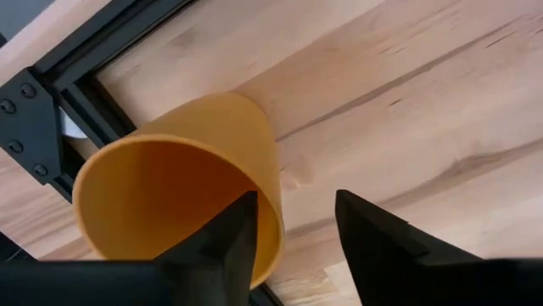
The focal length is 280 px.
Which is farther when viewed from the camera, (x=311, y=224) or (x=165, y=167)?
(x=311, y=224)

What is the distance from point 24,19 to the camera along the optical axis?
0.532 feet

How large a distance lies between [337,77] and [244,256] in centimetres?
12.9

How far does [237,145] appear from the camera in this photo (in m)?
0.098

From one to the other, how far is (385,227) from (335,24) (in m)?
0.125

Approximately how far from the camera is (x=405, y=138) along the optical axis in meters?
0.184

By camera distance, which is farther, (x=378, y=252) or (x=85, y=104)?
(x=85, y=104)

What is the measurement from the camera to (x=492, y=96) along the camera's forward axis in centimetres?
16.7

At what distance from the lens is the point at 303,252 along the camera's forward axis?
239 mm

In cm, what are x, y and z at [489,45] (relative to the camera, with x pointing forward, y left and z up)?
(15.4, -12.3, 6.3)

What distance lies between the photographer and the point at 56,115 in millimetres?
174

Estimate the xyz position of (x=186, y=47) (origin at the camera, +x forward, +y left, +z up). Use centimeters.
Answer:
(16.7, 5.4, 6.7)

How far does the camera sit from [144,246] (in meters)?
0.126

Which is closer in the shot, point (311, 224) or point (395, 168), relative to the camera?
point (395, 168)

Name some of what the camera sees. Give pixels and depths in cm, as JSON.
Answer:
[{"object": "yellow-orange cup", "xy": [183, 200], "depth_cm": 15.9}]

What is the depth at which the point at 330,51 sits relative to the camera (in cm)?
16.2

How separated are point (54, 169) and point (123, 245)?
116 mm

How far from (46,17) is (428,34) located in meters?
0.223
